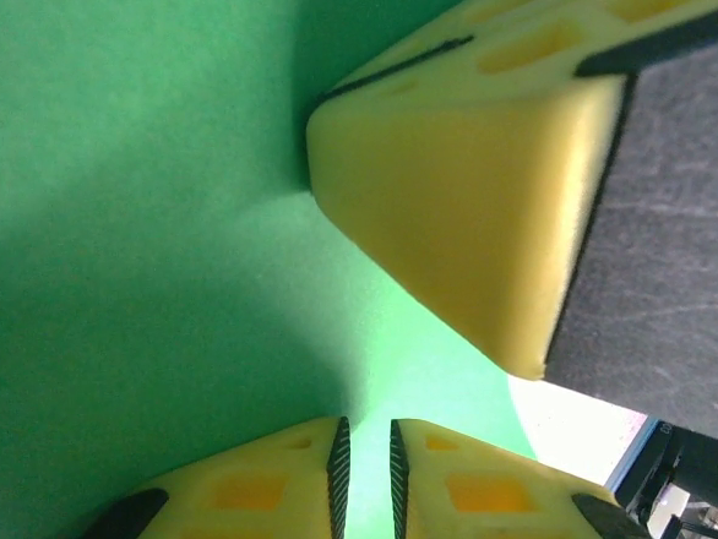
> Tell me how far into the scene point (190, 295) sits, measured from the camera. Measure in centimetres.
Approximately 6.3 centimeters.
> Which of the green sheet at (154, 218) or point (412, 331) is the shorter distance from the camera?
The green sheet at (154, 218).
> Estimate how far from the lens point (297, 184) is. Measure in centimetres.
Approximately 6.9 centimeters.
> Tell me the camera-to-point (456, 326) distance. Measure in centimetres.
Approximately 5.7 centimeters.
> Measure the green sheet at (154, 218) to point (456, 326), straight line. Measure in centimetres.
Approximately 3.8 centimeters.
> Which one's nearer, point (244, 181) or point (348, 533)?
Point (244, 181).
